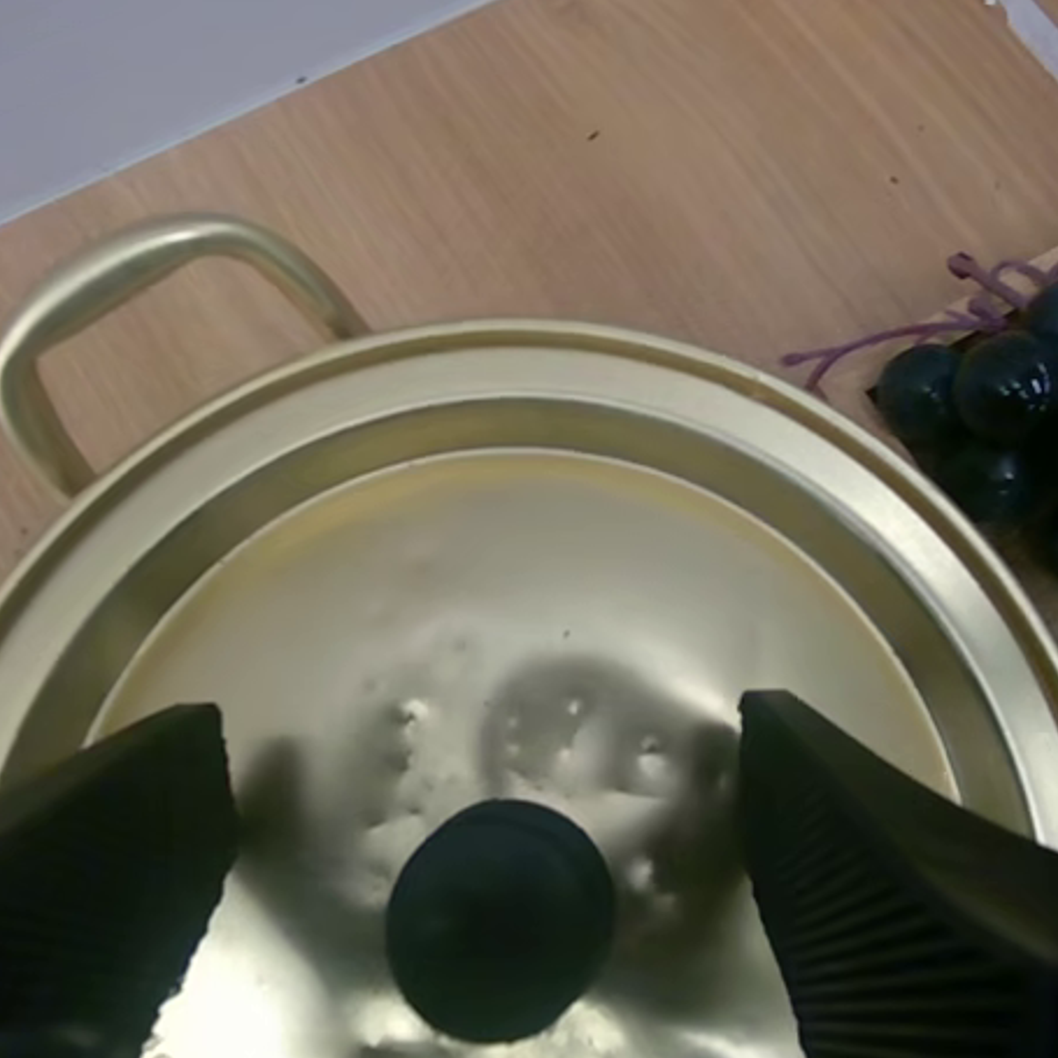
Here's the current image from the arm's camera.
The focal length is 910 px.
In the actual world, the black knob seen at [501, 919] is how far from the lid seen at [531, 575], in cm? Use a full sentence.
The straight-line distance between the black knob seen at [501, 919] and the lid seen at [531, 575] is 5.4 centimeters.
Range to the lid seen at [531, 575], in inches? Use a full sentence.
In this image, the depth of the lid seen at [531, 575] is roughly 5.4 inches.
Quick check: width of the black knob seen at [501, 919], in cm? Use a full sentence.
The true width of the black knob seen at [501, 919] is 2.6 centimeters.
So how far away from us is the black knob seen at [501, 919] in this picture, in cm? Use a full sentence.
Relative to the camera, the black knob seen at [501, 919] sits at a depth of 9.6 centimeters.
